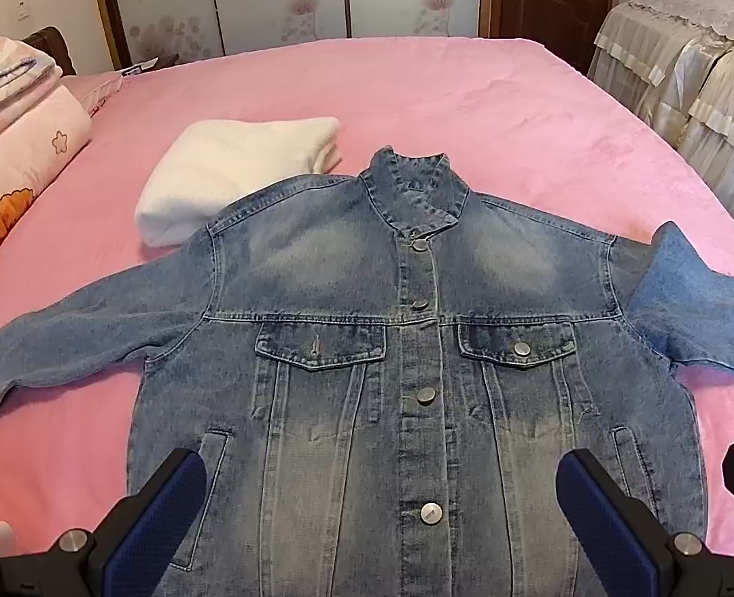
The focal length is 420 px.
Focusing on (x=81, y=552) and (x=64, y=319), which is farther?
(x=64, y=319)

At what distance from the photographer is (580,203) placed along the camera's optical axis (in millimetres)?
567

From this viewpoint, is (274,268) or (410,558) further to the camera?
(274,268)

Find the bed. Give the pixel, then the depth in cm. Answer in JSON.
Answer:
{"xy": [446, 98], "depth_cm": 88.3}

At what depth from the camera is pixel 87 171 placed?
0.81 metres

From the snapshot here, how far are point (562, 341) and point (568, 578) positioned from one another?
231mm

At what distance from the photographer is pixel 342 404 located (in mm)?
365

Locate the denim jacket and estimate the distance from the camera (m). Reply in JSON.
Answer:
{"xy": [413, 402], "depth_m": 0.361}

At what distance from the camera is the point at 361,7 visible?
6.039ft

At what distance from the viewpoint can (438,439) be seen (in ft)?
1.09

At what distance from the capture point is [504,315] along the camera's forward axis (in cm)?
42.6

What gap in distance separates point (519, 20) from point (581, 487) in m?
3.16

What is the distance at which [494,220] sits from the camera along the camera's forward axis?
538 millimetres

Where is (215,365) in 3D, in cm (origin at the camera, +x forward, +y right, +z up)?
(39.6, -15.2, -6.5)

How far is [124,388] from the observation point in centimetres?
38.4

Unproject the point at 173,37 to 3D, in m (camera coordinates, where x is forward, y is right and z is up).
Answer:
(1.894, -1.111, 1.538)

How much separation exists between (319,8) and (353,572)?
7.792 feet

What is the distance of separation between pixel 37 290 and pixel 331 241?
0.49 m

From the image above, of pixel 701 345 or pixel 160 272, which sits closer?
pixel 701 345
